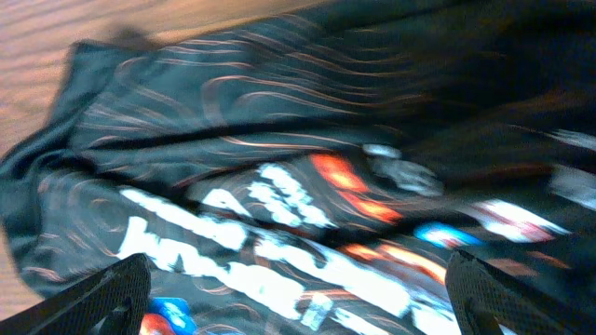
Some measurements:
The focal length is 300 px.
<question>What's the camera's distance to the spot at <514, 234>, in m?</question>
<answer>0.163 metres</answer>
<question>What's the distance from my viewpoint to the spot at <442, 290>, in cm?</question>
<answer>17.4 centimetres</answer>
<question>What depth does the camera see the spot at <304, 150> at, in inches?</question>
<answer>7.4 inches</answer>
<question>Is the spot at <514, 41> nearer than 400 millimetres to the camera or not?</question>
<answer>yes</answer>
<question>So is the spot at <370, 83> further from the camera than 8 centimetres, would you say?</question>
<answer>yes</answer>
